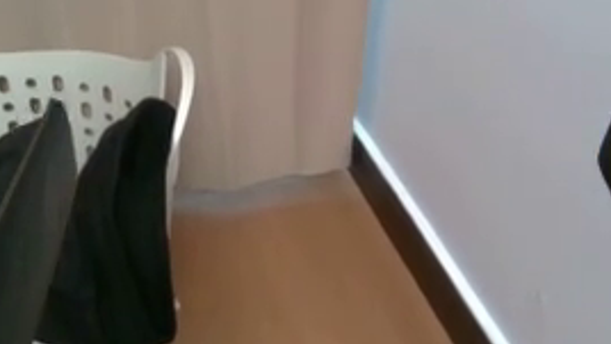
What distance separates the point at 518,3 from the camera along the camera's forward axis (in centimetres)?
72.4

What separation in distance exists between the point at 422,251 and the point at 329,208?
0.644 ft

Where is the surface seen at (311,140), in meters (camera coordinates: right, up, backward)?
(0.009, 0.048, -1.148)

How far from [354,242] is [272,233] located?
125 millimetres

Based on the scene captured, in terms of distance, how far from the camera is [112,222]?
2.109 ft

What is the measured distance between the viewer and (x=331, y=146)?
1.168m

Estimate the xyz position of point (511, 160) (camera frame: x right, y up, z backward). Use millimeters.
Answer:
(219, 12, -797)

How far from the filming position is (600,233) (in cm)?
68.5

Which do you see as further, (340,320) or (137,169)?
(340,320)

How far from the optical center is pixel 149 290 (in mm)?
622

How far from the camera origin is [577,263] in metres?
0.724

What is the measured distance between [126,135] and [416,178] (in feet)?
1.514

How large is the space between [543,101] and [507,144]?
3.47 inches

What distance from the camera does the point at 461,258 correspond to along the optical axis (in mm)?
956

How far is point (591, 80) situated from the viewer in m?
0.651

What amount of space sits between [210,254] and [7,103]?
35.7cm

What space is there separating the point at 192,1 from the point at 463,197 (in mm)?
411

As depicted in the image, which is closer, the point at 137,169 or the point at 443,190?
the point at 137,169

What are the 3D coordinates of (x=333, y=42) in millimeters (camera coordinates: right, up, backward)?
(40, 180, -1039)

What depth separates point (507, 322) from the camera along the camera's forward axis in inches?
34.48
